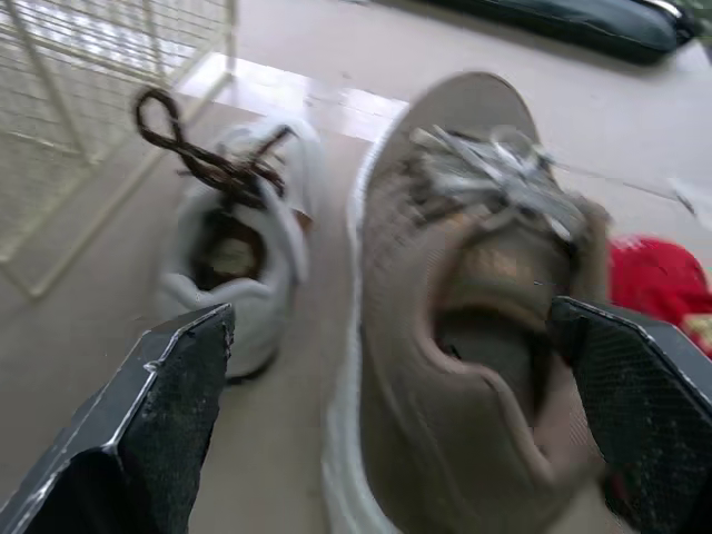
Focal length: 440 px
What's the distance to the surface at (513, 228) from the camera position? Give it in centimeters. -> 14.2 centimeters
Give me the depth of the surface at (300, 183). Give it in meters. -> 0.203 meters
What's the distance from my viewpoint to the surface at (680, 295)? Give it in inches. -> 10.0 inches
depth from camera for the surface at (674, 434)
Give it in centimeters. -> 6.4 centimeters
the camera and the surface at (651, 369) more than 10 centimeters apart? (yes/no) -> no
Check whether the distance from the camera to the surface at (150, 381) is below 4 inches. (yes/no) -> yes
